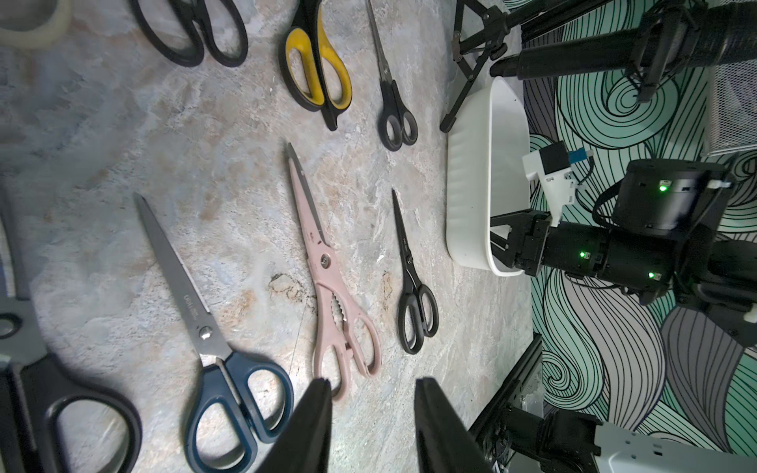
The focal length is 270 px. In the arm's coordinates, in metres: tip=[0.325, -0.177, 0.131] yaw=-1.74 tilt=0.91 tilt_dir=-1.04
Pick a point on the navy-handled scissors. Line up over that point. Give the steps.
Navy-handled scissors: at (219, 358)
Spot straight below the gripper: (248, 328)
Gap right in the picture: about -0.018 m
Gap up in the picture: about -0.014 m
Picture right, in the arm's axes = (cos(yaw), sin(yaw)) = (cos(-1.74), sin(-1.74)) = (-0.168, -0.986)
Picture up, in the arm's axes = (-sin(yaw), cos(yaw)) = (0.986, -0.168)
Move = gap right * picture right + gap up * picture up = -0.018 * (-0.168, -0.986) + (-0.014) * (0.986, -0.168) = (-0.011, 0.020) m
Target = tip + move = (0.325, -0.177) + (-0.011, 0.020) = (0.314, -0.157) m
Length of the move = sqrt((-0.011)^2 + 0.020^2) = 0.023 m
Already lined up (within 0.02 m)? 0.023 >= 0.02, so no
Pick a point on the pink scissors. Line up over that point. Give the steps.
Pink scissors: at (321, 257)
Spot straight below the gripper: (248, 328)
Gap right in the picture: about 0.053 m
Gap up in the picture: about 0.046 m
Picture right, in the arm's axes = (cos(yaw), sin(yaw)) = (cos(-1.74), sin(-1.74)) = (-0.168, -0.986)
Picture up, in the arm's axes = (-sin(yaw), cos(yaw)) = (0.986, -0.168)
Move = gap right * picture right + gap up * picture up = 0.053 * (-0.168, -0.986) + 0.046 * (0.986, -0.168) = (0.036, -0.060) m
Target = tip + move = (0.325, -0.177) + (0.036, -0.060) = (0.361, -0.237) m
Length of the move = sqrt(0.036^2 + (-0.060)^2) = 0.070 m
Already lined up (within 0.02 m)? 0.070 >= 0.02, so no
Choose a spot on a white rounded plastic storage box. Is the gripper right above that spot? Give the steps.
White rounded plastic storage box: at (487, 145)
Spot straight below the gripper: (248, 328)
Gap right in the picture: about 0.244 m
Gap up in the picture: about 0.170 m
Picture right, in the arm's axes = (cos(yaw), sin(yaw)) = (cos(-1.74), sin(-1.74)) = (-0.168, -0.986)
Picture up, in the arm's axes = (-sin(yaw), cos(yaw)) = (0.986, -0.168)
Move = gap right * picture right + gap up * picture up = 0.244 * (-0.168, -0.986) + 0.170 * (0.986, -0.168) = (0.127, -0.269) m
Target = tip + move = (0.325, -0.177) + (0.127, -0.269) = (0.452, -0.446) m
Length of the move = sqrt(0.127^2 + (-0.269)^2) = 0.297 m
Lined up (within 0.02 m)? 0.297 >= 0.02, so no
